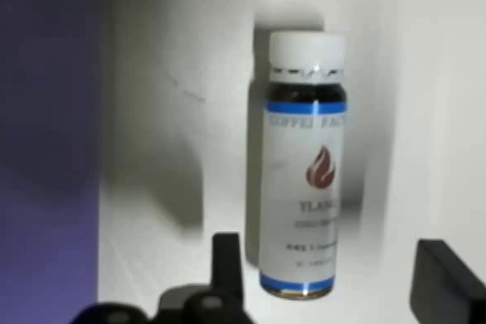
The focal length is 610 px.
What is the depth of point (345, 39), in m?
0.179
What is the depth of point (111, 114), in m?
0.178
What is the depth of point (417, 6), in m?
0.189
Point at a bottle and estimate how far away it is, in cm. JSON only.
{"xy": [301, 178], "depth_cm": 17.8}
